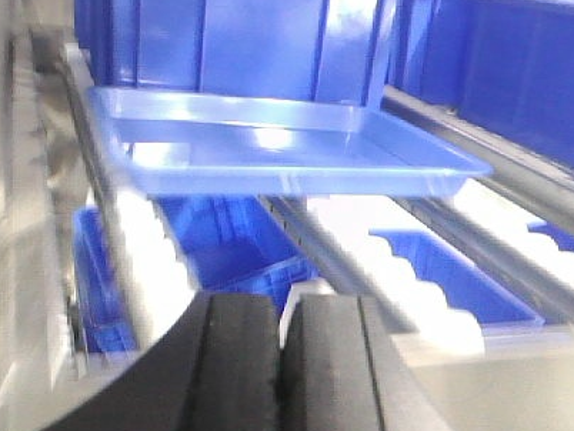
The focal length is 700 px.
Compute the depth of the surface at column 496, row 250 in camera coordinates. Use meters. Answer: I'd estimate 0.576m.
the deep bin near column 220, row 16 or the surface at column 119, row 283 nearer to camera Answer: It looks like the surface at column 119, row 283 is nearer.
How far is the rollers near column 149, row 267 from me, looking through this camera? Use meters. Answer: About 0.411m.
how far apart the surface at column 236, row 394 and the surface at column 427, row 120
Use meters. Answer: About 0.786m.
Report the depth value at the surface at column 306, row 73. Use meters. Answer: Looks like 0.834m.
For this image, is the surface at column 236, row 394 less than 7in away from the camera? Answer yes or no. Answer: yes
